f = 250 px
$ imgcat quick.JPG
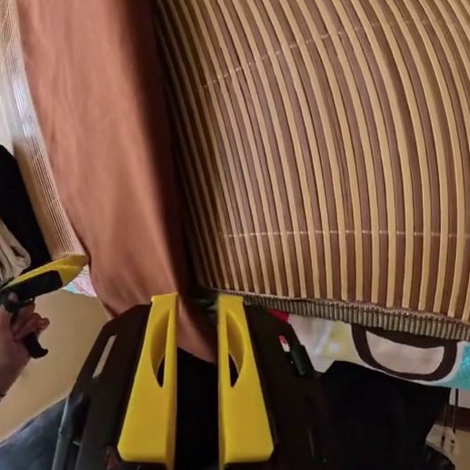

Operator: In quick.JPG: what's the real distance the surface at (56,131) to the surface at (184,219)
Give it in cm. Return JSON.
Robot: {"estimate_cm": 28.2}
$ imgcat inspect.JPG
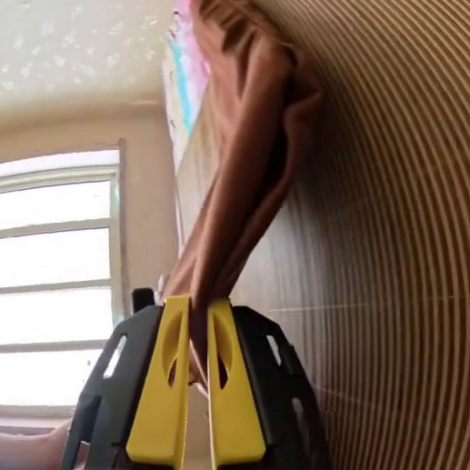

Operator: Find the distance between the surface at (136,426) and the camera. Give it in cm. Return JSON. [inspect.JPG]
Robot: {"estimate_cm": 5.0}
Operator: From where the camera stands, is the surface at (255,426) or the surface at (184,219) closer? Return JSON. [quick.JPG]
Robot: {"estimate": "surface at (255,426)"}
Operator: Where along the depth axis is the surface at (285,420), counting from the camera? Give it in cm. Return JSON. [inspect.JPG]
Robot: {"estimate_cm": 5.8}
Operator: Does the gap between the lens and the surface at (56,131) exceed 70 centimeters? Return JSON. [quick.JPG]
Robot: {"estimate": false}
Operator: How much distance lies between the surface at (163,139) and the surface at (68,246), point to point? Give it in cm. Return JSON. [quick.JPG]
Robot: {"estimate_cm": 39.2}
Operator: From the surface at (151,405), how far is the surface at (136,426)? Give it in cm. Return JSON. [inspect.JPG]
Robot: {"estimate_cm": 0.8}
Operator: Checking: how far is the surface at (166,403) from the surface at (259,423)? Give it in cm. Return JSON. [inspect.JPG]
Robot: {"estimate_cm": 2.8}
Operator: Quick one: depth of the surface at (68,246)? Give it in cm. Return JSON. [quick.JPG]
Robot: {"estimate_cm": 45.4}
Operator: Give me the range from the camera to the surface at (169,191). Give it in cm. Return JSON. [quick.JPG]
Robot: {"estimate_cm": 21.2}
